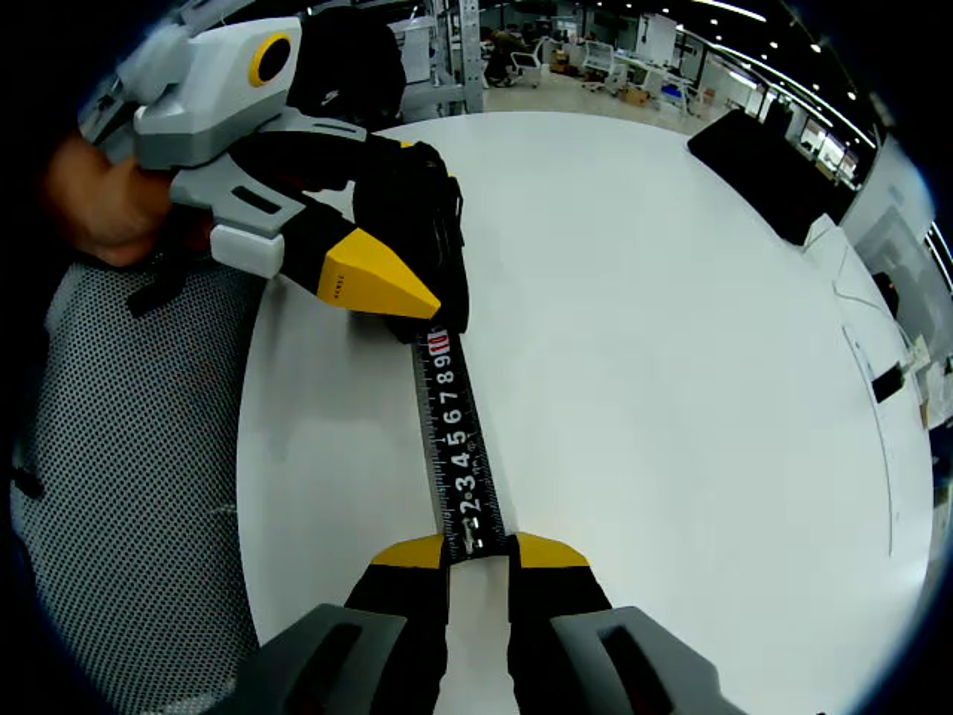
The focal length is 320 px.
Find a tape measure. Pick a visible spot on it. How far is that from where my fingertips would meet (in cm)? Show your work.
Where the fingertips would meet: pixel (489, 521), depth ≈ 12.5 cm
Tape measure: pixel (457, 465), depth ≈ 11.7 cm
Forward = object depth − fingertip depth = 11.7 − 12.5 = -0.8 cm
Right of the fingertips ≈ -1.3 cm
Down from the fingertips ≈ -2.8 cm
Straight-line distance = √(forward² + right² + down²) = √((-0.8)² + (-1.3)² + (-2.8)²) = 3.2 cm
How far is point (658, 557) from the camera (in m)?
0.12
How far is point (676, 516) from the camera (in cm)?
12.4
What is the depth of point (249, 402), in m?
0.16
